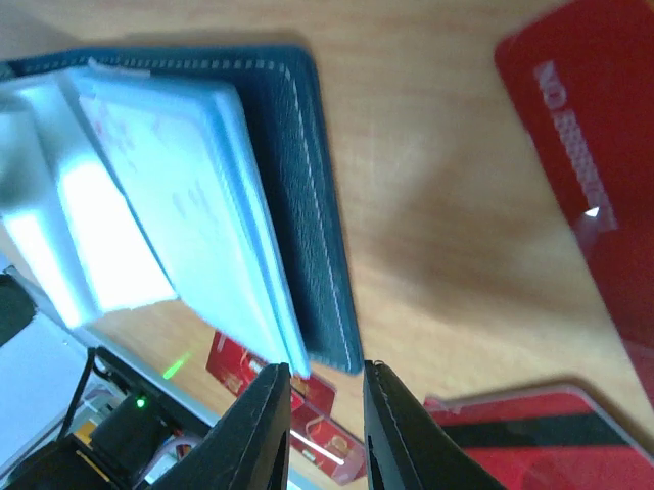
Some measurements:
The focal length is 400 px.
Query: quick one: does the red VIP card seen at column 575, row 70 have to move left or right to line up with the gripper?
(A) left
(B) right
Result: (A)
Query: To line up sideways with the wallet seen at column 273, row 79, should the gripper move to the left or to the right?
(A) right
(B) left
Result: (B)
Query: Considering only vertical motion in the image, which direction moves the gripper toward the wallet seen at column 273, row 79?
(A) up
(B) down
Result: (A)
Query: In the image, which vertical direction moves the gripper away from the red VIP card seen at column 575, row 70?
(A) up
(B) down
Result: (B)
Query: to bring the red VIP card seen at column 575, row 70 to the wallet seen at column 273, row 79, closer to camera or farther from camera?
(A) closer
(B) farther
Result: (B)
